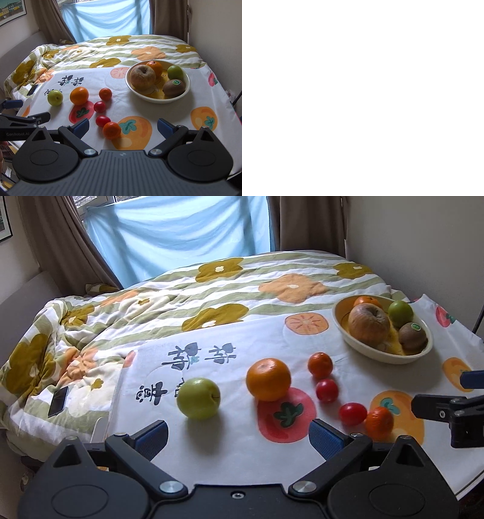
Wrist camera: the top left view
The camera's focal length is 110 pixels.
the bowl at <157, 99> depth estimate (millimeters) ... 257
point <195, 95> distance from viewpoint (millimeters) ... 291
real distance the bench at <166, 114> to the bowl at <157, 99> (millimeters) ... 48
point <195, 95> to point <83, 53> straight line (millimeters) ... 1067
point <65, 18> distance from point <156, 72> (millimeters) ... 1790
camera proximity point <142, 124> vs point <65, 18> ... point <142, 124>
